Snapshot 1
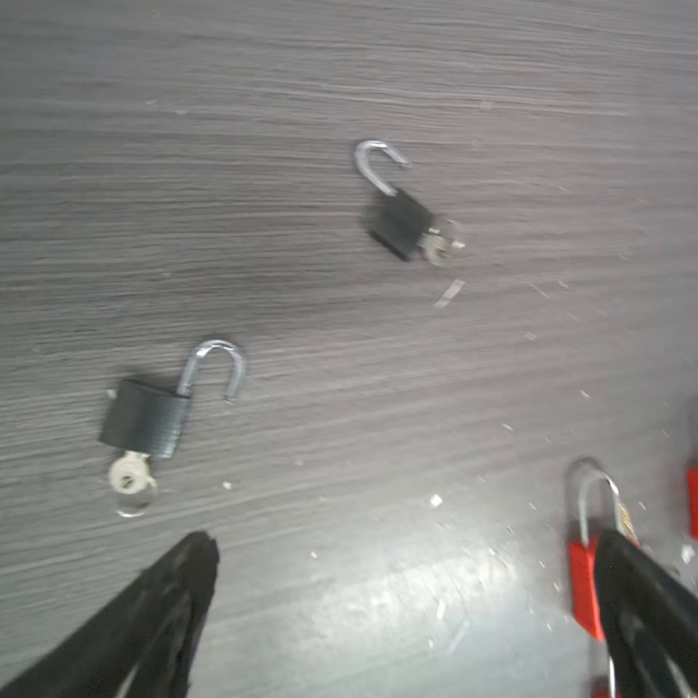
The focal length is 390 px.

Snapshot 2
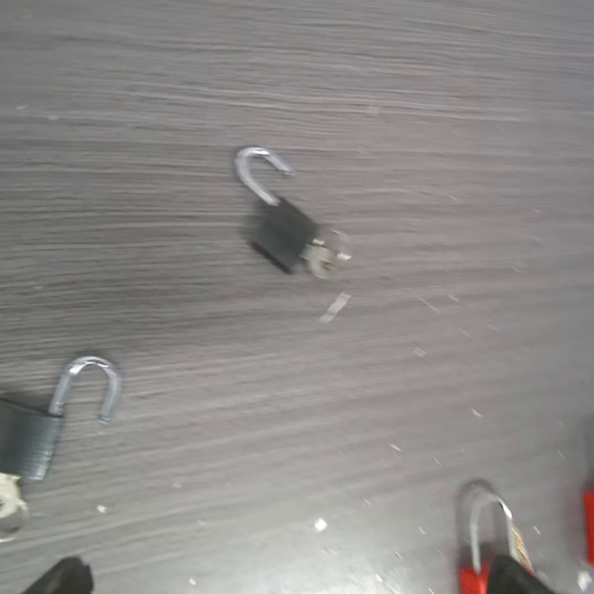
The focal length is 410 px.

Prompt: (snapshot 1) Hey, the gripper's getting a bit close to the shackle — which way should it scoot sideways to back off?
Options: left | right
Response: right

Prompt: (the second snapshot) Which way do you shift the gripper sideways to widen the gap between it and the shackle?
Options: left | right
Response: right

